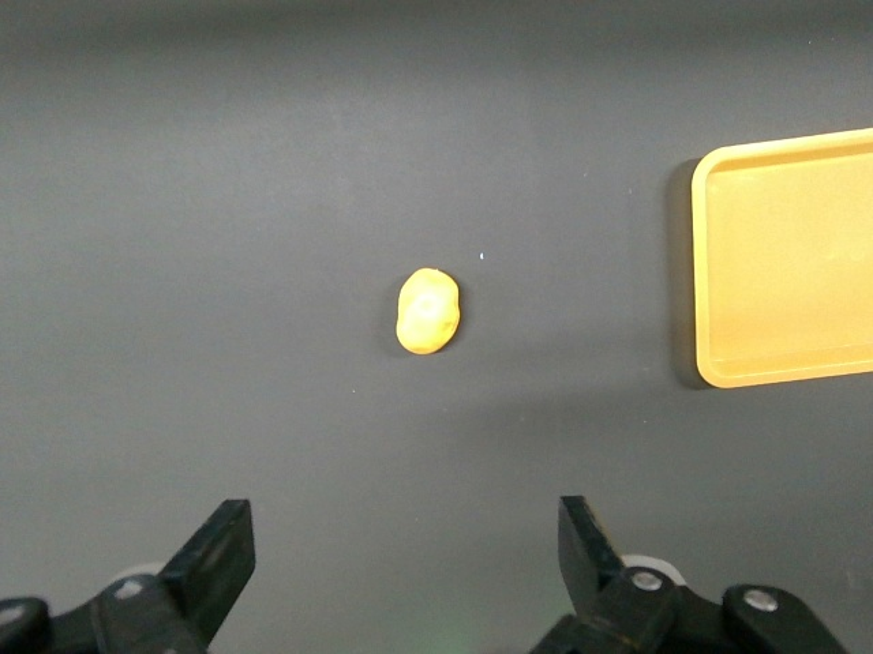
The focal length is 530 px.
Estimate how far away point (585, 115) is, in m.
0.571
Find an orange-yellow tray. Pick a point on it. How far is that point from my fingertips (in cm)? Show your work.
Where the fingertips would meet: pixel (407, 532), depth ≈ 16.4 cm
Orange-yellow tray: pixel (783, 207), depth ≈ 58.3 cm
Ahead = object depth - fingertip depth = 58.3 - 16.4 = 41.9 cm
Right of the fingertips ≈ 39.2 cm
Down from the fingertips ≈ -20.2 cm
Total distance = sqrt(ahead^2 + right^2 + down^2) = sqrt(41.9^2 + 39.2^2 + (-20.2)^2) = 60.8 cm
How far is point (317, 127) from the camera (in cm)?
57.5
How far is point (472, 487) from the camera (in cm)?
65.0
